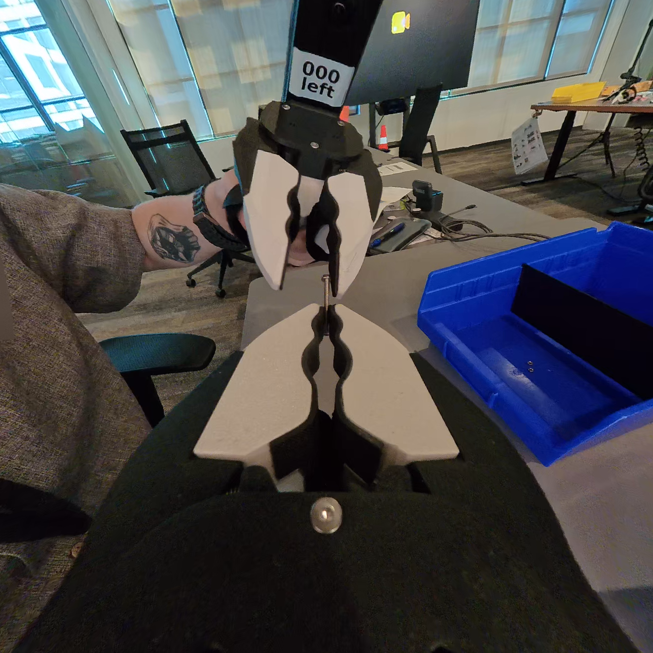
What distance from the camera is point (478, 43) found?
12.952ft

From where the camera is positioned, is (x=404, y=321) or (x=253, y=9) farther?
(x=253, y=9)

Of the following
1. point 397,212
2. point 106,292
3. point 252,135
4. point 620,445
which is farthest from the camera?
point 397,212

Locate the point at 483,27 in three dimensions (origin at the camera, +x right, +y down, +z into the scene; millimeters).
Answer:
(2204, -4205, 3855)

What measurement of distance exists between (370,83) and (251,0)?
6.816 ft

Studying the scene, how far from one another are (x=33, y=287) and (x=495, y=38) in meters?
6.154

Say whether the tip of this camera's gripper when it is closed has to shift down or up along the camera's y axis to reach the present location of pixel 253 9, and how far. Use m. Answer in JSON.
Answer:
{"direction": "up", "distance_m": 3.936}

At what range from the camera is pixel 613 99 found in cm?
205.5

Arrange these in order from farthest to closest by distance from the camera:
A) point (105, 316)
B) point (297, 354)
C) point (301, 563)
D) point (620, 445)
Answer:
point (105, 316)
point (620, 445)
point (297, 354)
point (301, 563)

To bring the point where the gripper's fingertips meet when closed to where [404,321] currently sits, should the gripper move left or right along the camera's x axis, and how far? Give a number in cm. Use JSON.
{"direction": "right", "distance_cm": 12.2}

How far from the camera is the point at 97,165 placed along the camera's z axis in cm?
359.3

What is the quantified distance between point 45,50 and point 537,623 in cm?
546.3

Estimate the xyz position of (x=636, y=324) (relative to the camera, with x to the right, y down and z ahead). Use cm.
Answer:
(29.4, -0.2, 26.0)

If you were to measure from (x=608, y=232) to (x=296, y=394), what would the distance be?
0.509 meters

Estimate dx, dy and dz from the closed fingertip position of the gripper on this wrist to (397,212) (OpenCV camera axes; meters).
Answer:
(0.230, -0.360, 0.740)

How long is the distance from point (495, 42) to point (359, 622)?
6.228 metres

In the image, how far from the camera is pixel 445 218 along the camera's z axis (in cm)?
74.3

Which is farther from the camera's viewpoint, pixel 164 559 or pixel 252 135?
pixel 252 135

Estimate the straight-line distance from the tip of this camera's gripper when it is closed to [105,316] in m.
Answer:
2.431

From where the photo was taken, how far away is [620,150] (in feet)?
11.236

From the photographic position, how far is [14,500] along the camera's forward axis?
0.178 m

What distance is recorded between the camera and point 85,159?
11.652 feet

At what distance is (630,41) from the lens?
3894 mm

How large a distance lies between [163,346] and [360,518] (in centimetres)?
50.2

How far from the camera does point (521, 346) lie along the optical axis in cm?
35.3

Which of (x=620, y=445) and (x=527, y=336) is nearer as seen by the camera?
(x=620, y=445)

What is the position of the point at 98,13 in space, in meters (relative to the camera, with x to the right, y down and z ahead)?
(-2.649, -3.646, 3.187)
